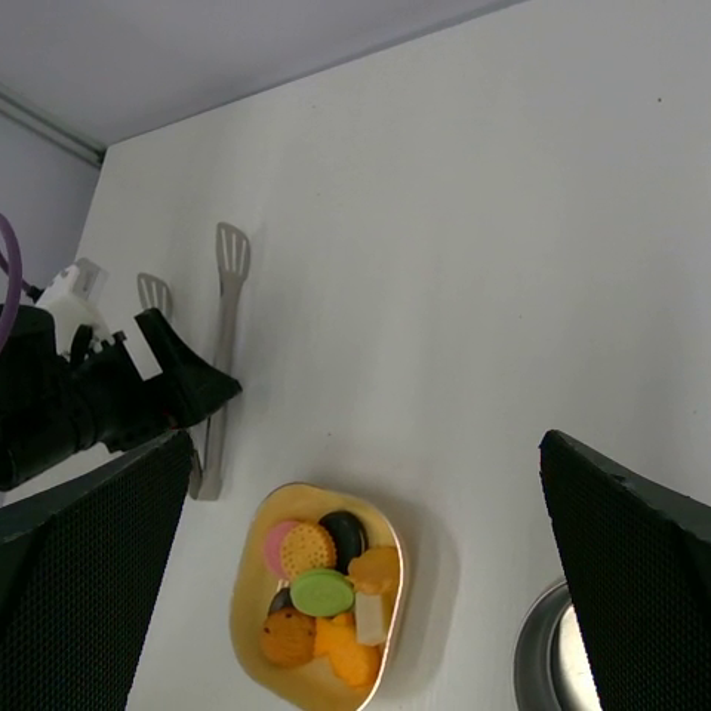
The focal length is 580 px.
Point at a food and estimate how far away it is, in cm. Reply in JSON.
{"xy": [289, 633], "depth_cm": 41.9}
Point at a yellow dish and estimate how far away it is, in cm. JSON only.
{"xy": [311, 688], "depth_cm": 40.0}
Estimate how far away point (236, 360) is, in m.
0.57
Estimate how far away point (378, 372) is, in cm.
46.6
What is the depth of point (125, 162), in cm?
81.6
